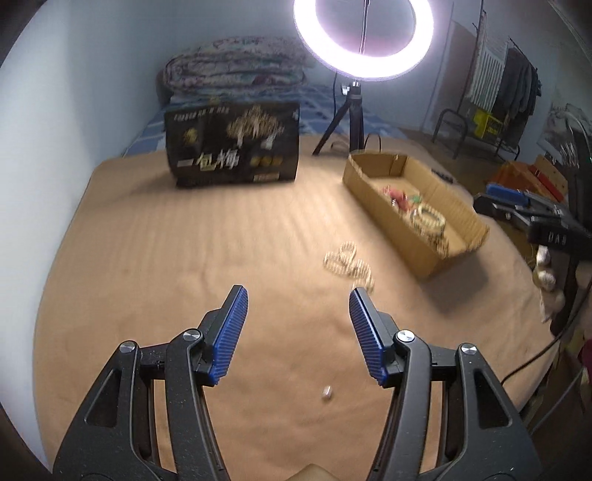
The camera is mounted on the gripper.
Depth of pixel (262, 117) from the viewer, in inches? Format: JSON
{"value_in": 13}
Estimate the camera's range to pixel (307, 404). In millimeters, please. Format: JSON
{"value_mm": 176}
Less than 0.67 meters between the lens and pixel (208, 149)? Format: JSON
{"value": true}
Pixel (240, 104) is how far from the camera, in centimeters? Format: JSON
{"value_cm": 31}
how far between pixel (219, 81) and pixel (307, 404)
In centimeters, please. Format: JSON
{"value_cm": 117}
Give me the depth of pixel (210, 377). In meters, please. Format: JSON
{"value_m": 0.06}
